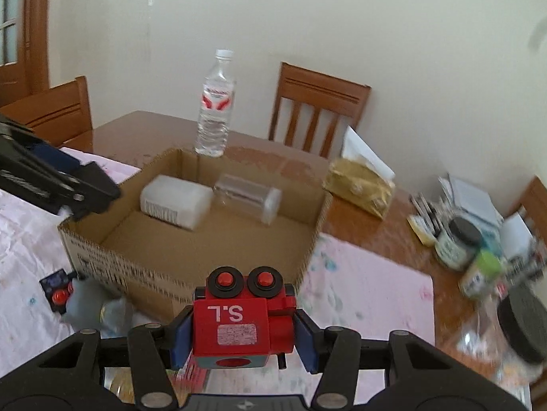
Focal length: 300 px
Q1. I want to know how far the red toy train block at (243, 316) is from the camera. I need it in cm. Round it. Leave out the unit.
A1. 13

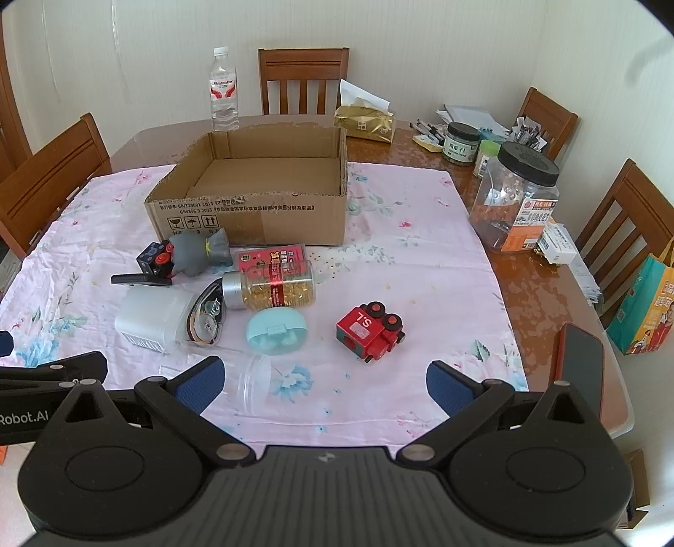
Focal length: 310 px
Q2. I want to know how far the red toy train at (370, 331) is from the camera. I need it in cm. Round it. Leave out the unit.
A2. 28

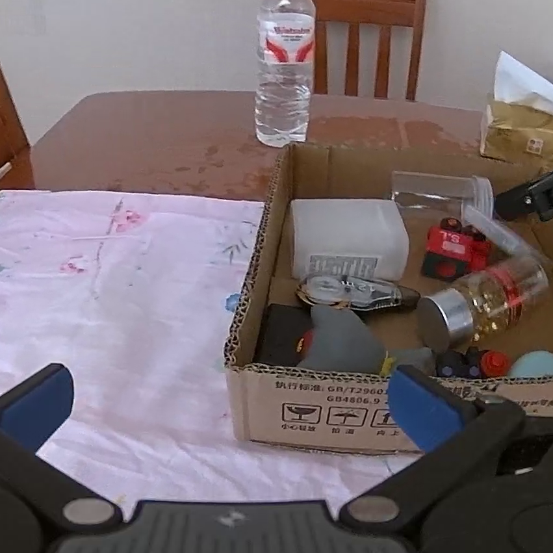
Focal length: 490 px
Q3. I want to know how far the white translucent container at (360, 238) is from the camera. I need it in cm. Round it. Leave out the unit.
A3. 33

